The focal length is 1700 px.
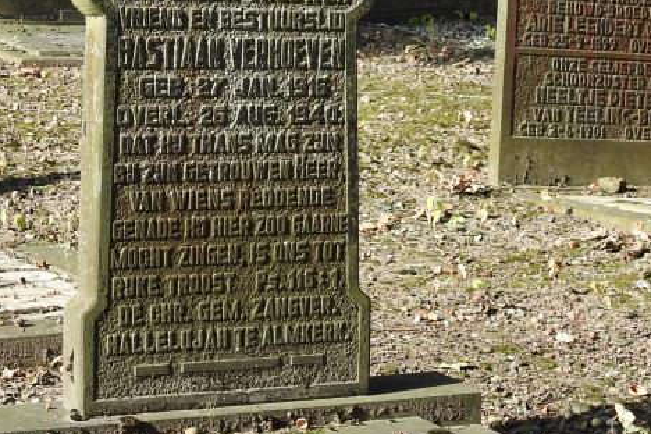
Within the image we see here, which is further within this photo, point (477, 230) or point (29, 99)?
point (29, 99)

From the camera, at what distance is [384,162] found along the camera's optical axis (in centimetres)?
1011

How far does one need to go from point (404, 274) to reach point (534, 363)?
143 centimetres

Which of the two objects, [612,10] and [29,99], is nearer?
[612,10]

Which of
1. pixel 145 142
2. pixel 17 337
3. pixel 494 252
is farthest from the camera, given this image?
pixel 494 252

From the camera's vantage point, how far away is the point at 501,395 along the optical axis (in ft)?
19.0

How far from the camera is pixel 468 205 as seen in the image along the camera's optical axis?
8.96 metres

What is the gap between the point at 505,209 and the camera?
29.2ft

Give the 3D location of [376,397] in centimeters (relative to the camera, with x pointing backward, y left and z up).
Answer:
(-512, -15, -54)

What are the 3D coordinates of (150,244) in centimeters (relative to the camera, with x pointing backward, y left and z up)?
(-488, 50, -8)

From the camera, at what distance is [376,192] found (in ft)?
30.4

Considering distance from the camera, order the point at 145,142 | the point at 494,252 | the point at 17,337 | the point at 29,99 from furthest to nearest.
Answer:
the point at 29,99
the point at 494,252
the point at 17,337
the point at 145,142

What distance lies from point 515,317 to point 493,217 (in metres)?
1.93

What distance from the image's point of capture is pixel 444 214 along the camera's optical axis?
8.69 meters

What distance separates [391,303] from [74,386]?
2.37 metres

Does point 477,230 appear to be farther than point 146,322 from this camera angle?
Yes

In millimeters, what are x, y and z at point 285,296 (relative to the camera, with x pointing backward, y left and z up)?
(-5066, 117, -236)

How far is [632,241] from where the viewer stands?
26.8 ft

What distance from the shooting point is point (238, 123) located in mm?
4936

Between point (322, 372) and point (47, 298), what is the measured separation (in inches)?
68.5

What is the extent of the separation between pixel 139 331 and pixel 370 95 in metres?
7.86

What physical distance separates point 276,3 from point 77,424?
1.32m

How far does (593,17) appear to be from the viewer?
924 centimetres
